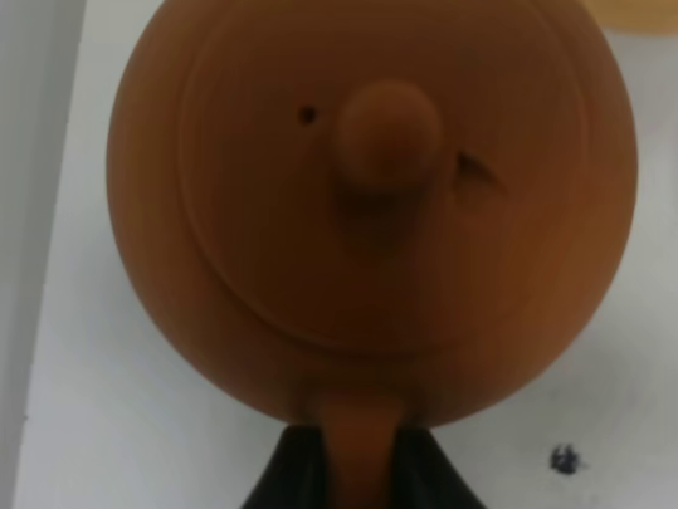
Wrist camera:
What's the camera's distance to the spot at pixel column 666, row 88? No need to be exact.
It's roughly 19 cm from the lens.
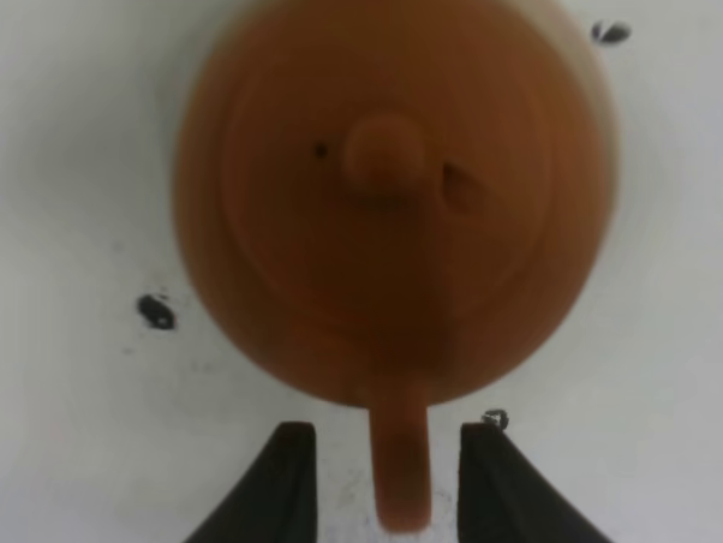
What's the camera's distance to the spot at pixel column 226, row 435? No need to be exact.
It's roughly 21 cm from the lens.
